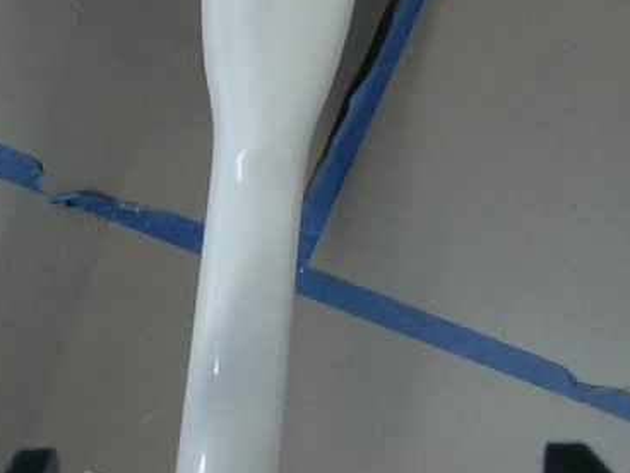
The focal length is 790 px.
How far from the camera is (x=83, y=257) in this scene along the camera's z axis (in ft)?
0.820

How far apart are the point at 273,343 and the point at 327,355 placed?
0.084m

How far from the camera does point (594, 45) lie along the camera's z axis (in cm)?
25.5

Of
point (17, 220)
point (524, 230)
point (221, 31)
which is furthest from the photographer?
point (524, 230)

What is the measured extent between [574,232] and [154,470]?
0.533 ft

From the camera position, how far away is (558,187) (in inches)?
10.50

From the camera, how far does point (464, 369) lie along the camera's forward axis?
0.919 feet

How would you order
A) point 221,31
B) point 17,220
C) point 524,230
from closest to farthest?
1. point 221,31
2. point 17,220
3. point 524,230

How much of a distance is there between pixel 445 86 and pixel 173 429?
145 millimetres

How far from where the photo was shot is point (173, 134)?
0.243 meters

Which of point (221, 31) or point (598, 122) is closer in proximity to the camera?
point (221, 31)

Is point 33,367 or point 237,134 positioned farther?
point 33,367

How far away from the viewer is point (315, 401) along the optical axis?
0.275 m

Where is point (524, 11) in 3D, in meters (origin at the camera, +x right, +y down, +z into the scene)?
(0.065, -0.070, 0.248)

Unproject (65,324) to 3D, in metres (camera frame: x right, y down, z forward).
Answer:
(-0.081, 0.029, 0.255)

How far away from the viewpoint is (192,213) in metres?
0.251

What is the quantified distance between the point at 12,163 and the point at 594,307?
19.8 cm

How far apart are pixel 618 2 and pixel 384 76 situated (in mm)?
77

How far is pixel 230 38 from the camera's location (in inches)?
7.38

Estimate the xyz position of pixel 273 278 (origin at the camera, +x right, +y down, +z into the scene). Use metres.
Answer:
(-0.010, 0.010, 0.192)

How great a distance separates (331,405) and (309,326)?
0.098ft

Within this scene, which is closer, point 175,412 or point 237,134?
point 237,134

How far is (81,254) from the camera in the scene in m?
0.249
